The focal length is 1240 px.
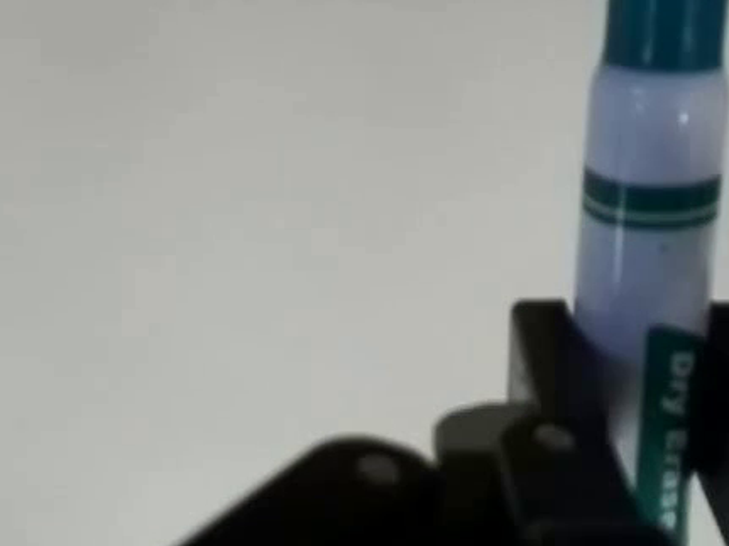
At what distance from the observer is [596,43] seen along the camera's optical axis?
1.729ft

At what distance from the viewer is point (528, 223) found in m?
0.542

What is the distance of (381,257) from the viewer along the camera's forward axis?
1.748 ft

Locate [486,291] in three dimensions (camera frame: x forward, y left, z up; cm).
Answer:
(54.5, -5.4, -0.8)

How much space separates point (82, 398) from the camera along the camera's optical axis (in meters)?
0.525

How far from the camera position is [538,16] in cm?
52.0

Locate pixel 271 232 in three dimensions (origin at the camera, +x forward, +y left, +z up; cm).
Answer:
(52.3, 3.9, 1.7)

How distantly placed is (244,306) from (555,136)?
153mm

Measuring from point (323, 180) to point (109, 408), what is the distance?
5.20 inches

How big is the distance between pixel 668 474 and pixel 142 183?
381 mm

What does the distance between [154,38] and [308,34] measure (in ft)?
0.202

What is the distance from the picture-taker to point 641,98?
0.142m

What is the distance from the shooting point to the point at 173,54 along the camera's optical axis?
498mm

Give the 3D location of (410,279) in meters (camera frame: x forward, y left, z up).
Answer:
(0.537, -0.020, -0.003)

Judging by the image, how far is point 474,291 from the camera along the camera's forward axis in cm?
54.4

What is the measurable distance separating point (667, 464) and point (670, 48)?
5.2 cm

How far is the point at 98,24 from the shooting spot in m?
0.490

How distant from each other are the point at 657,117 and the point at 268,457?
41.9 cm
